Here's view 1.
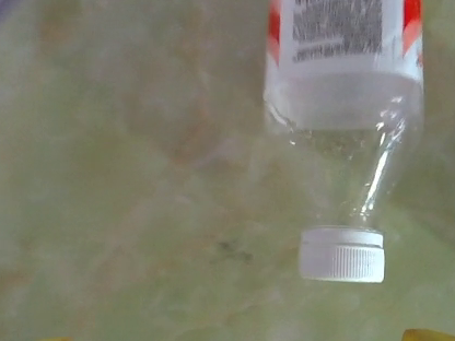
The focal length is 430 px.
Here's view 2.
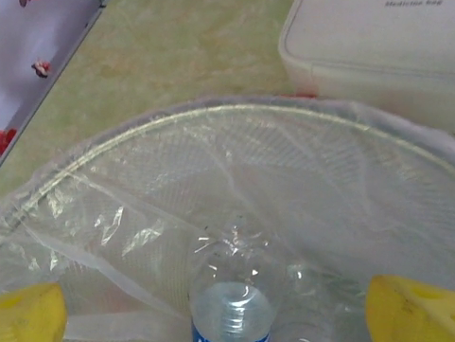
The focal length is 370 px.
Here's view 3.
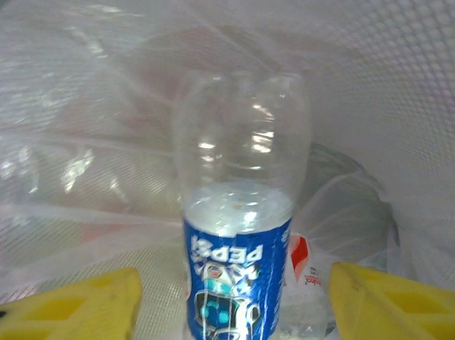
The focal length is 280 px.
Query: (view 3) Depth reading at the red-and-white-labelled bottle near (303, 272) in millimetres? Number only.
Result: 217
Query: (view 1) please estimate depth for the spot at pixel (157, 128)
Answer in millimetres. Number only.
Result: 236
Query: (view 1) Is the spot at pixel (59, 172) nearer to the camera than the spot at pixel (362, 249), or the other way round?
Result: spot at pixel (362, 249)
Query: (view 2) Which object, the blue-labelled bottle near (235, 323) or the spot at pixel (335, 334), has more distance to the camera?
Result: spot at pixel (335, 334)
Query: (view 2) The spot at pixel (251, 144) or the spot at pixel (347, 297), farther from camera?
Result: spot at pixel (347, 297)
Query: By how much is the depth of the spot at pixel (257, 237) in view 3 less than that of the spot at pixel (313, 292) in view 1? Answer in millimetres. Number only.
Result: 73
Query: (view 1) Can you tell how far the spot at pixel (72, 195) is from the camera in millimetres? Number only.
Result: 240
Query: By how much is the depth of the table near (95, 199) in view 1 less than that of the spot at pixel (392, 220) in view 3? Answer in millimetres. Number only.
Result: 44
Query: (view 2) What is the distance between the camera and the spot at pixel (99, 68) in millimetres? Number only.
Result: 669
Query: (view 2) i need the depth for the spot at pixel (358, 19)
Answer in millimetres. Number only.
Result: 392
